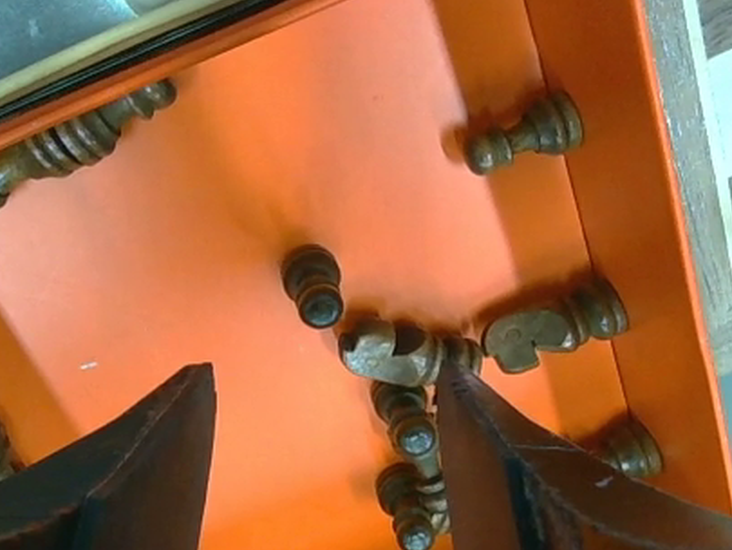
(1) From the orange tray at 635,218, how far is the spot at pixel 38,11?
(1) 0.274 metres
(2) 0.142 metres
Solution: (2)
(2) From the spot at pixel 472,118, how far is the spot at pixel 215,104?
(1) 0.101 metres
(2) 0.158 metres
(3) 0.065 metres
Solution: (3)
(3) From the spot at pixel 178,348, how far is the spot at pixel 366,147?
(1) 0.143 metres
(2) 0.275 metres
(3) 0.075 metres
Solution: (3)
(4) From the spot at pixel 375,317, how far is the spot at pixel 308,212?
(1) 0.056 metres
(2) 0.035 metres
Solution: (2)
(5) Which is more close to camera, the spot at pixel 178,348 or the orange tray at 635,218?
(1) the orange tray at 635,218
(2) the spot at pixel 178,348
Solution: (1)
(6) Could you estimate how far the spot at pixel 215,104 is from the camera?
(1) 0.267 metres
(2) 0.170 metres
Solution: (2)
